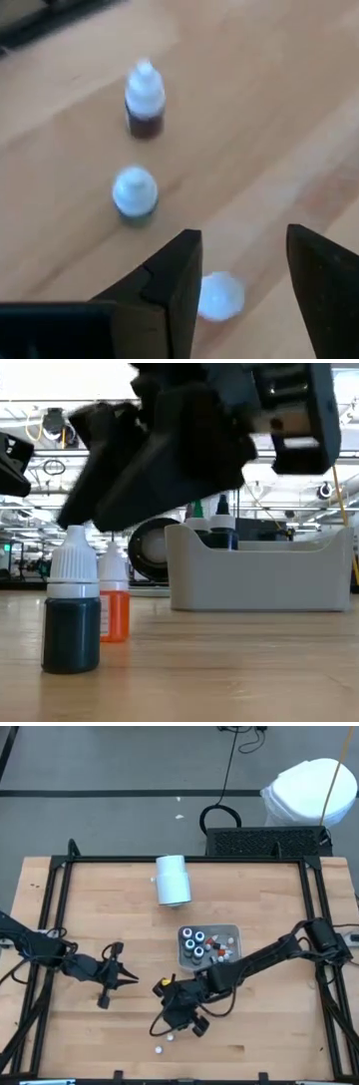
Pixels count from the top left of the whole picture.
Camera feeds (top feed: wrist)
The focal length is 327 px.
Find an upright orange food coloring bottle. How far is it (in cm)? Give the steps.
Pixel: (219, 298)
Edges: (221, 271), (221, 321)
Apparent span = 321 - 271 = 50 px
Physical span ≈ 2.2 cm
Distance from the camera = focal length * physical span / apparent span = 327 * 2.2 / 50 = 14.4 cm
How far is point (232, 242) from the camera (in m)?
0.16
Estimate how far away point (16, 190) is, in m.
0.15
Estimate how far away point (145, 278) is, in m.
0.07
